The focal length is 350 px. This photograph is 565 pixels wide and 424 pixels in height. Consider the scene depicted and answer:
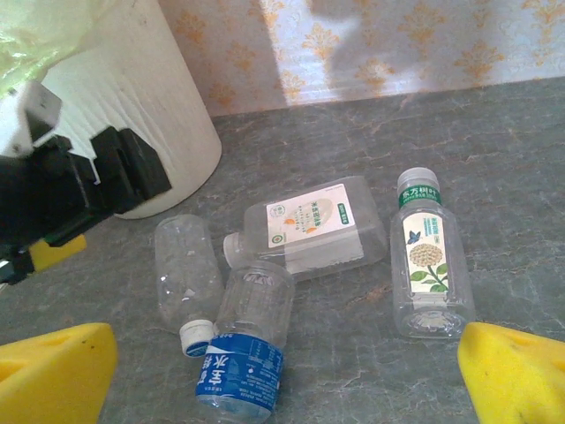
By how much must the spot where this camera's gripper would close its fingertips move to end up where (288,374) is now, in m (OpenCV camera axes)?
(0.002, 0.110, 0.208)

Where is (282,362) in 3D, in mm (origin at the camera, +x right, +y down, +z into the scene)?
(-3, 128, 286)

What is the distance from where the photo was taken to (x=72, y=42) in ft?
1.113

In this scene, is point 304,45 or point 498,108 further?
point 304,45

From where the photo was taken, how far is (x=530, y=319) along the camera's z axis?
0.272 m

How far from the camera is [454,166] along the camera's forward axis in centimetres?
40.2

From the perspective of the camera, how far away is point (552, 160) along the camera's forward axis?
365 mm

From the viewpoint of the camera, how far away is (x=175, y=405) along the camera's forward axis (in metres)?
0.314

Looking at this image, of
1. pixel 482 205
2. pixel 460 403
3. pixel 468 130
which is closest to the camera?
pixel 460 403

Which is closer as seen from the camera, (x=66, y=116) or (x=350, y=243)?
(x=350, y=243)

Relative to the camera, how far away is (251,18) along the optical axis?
1.720 feet

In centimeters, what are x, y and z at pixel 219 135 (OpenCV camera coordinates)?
(-12.0, -13.2, 62.0)

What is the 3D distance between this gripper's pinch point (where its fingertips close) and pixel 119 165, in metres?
0.188

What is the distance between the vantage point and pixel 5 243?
204 mm

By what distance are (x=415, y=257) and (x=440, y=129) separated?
0.819 ft

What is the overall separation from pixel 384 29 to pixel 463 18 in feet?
0.322

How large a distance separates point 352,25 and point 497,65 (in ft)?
0.673

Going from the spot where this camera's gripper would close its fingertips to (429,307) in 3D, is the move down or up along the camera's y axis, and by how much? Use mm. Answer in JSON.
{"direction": "down", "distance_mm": 36}

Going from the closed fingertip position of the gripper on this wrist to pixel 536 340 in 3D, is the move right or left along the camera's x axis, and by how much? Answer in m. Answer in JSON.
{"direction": "right", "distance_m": 0.057}

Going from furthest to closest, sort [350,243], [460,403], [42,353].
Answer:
[350,243] > [460,403] > [42,353]

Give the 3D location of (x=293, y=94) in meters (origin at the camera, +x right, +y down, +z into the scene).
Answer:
(0.013, -0.200, 0.600)

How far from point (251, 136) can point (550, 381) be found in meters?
0.554

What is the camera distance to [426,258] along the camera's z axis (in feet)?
0.886

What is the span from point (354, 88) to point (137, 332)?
0.466 meters

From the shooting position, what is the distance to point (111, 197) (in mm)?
226

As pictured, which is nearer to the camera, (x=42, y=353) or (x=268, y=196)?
(x=42, y=353)

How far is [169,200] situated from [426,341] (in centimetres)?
38.5
